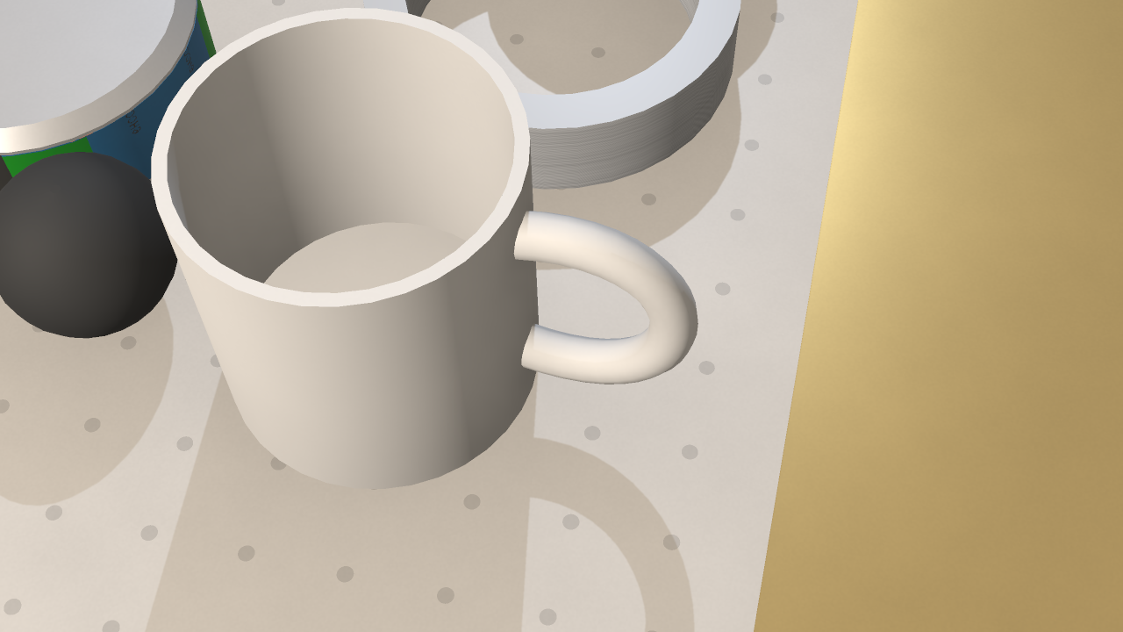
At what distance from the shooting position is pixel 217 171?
32.3 centimetres

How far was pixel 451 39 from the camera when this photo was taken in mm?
309

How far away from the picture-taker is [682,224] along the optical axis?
1.236 ft

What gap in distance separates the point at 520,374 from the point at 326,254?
0.064 meters

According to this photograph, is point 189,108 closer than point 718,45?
Yes

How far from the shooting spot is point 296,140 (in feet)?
1.111

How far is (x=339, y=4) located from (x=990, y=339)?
0.195 metres

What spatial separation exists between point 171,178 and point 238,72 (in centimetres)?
3.0

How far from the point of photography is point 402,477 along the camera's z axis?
336 millimetres

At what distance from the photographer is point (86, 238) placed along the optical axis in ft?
1.080

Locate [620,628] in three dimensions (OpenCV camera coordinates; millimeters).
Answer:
(13, 66, 321)

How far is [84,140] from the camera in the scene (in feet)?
1.169

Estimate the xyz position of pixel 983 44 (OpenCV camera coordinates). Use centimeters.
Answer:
(11.3, -7.3, 40.7)

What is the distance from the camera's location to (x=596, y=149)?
0.372 metres

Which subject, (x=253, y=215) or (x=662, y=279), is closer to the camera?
(x=662, y=279)

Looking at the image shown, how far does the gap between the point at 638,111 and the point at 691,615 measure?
121 millimetres
